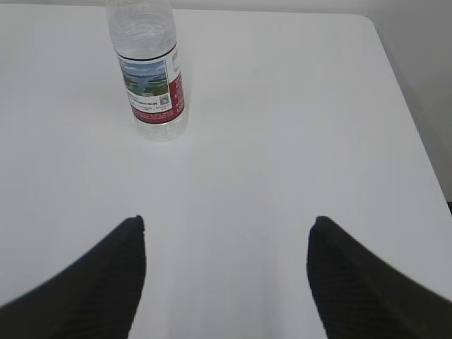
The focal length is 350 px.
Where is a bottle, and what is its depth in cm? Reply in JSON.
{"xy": [142, 27], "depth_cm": 31.7}
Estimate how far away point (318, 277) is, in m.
0.107
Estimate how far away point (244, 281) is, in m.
0.324
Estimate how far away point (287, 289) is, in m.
0.320
